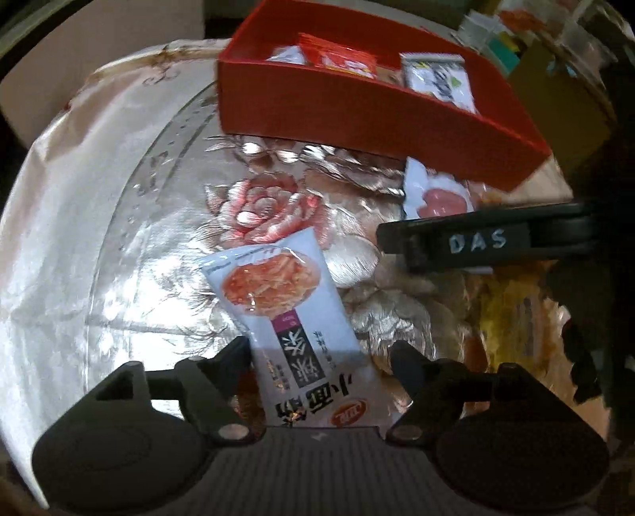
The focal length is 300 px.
The camera sees the noodle snack pack at [293, 313] at a depth of 150 millimeters.
Seen from the camera, the counter at [79, 238] lies at a depth of 156 millimeters.
From the lens, point [426, 248] is about 137 millimeters away.
Along the camera's viewing axis, point [237, 110] is 185 millimeters out.
